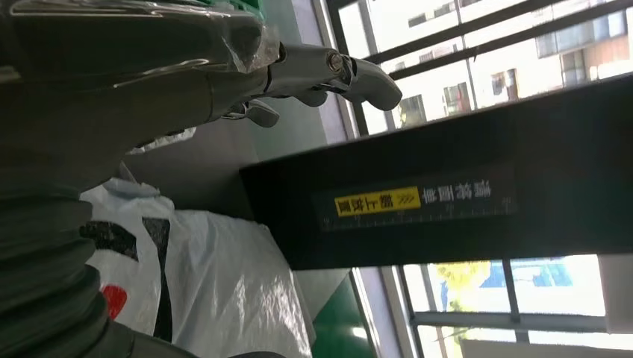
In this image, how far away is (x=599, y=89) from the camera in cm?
25.1
